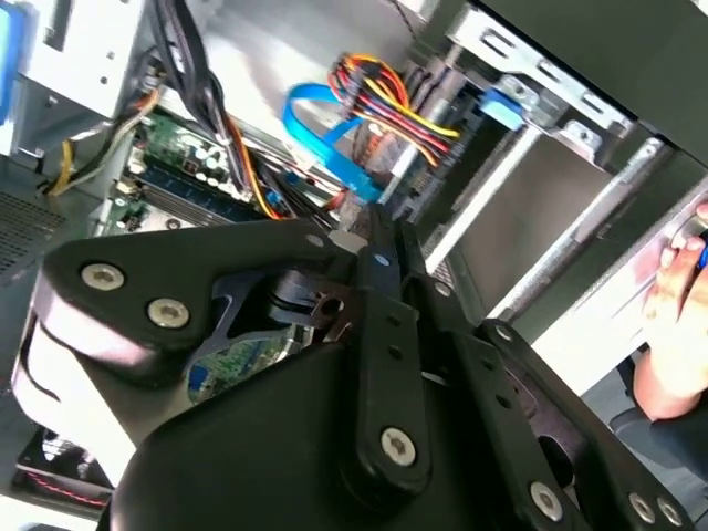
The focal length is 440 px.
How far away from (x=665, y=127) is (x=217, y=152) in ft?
0.887

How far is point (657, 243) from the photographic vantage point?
15.46 inches

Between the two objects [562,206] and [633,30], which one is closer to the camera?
[633,30]

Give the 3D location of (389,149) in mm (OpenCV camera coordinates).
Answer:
(19, -58, 227)

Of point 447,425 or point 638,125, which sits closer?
point 447,425

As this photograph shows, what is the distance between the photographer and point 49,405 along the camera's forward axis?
3.11 inches

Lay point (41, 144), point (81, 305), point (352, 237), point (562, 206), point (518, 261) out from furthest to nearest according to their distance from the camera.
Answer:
1. point (518, 261)
2. point (562, 206)
3. point (41, 144)
4. point (352, 237)
5. point (81, 305)

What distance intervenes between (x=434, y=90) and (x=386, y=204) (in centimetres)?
6.0

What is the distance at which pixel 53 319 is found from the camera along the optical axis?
0.070m

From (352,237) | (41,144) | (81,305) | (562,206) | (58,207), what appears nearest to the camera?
(81,305)

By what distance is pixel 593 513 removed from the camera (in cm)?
8.4

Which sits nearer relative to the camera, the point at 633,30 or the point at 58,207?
the point at 633,30

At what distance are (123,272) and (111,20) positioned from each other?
0.408 feet

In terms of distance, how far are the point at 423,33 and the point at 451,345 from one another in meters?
0.111

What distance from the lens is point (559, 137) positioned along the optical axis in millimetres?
193

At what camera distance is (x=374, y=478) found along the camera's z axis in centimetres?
6.1

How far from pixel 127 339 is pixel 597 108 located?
176 mm

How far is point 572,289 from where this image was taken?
0.667 ft

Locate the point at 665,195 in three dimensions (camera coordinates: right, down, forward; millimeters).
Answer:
(129, -28, 179)

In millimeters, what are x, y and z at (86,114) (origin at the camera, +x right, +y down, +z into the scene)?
(-139, -77, 227)

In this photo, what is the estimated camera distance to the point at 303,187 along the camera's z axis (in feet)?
1.077

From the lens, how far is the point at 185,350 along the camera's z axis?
0.233ft

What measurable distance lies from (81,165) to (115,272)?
31.3 centimetres
